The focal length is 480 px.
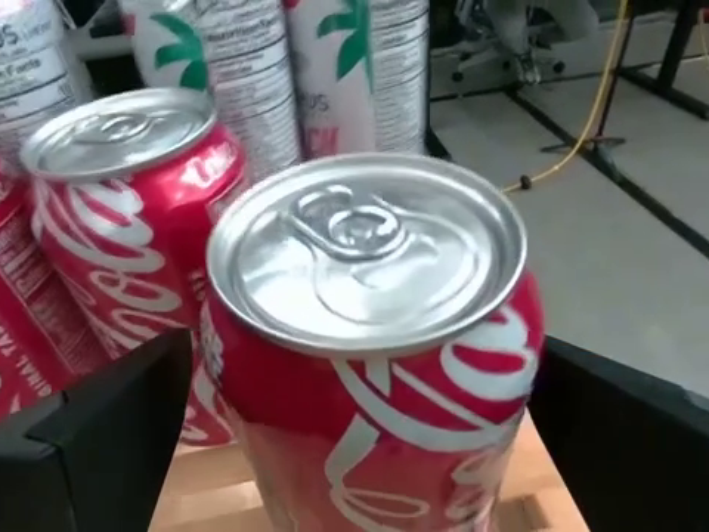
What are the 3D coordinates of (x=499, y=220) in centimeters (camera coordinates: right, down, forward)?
(2.5, -0.8, 8.5)

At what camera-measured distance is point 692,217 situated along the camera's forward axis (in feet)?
6.197

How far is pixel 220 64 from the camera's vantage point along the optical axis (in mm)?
158

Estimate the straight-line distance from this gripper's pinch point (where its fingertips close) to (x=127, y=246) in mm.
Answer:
65

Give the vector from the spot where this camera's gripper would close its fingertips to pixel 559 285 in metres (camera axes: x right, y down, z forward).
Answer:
(0.677, 0.048, 1.533)

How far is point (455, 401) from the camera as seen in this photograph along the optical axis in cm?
7.6

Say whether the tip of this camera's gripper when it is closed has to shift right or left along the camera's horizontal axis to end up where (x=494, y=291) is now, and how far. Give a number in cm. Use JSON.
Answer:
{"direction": "right", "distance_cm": 1.9}

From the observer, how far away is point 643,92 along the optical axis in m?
2.799

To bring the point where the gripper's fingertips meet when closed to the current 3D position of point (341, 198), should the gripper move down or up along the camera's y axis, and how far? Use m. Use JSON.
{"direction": "up", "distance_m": 0.031}

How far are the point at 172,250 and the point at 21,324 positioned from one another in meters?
0.056

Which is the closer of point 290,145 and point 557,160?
point 290,145

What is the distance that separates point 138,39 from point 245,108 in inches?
1.66

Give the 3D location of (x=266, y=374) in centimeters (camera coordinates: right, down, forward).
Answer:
(-1.4, 1.8, 7.6)

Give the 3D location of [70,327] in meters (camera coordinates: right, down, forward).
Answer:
(-0.093, 0.020, 0.149)

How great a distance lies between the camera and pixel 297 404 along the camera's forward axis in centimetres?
7.5

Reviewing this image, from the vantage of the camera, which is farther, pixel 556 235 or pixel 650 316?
pixel 556 235

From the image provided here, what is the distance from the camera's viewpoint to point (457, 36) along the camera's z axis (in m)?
3.158

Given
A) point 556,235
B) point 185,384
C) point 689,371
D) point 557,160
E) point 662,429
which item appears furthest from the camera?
point 557,160

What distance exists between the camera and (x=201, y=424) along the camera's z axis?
0.562ft

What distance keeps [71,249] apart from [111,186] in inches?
0.83

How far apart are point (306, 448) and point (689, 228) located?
2163 millimetres

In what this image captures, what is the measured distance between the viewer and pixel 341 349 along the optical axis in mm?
69

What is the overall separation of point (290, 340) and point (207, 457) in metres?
0.137

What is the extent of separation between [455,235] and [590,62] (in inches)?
135.33

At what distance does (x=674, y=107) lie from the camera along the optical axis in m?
2.616

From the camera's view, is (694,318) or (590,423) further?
(694,318)

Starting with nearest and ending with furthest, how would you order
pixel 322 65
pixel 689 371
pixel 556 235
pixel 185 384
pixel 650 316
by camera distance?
1. pixel 185 384
2. pixel 322 65
3. pixel 689 371
4. pixel 650 316
5. pixel 556 235
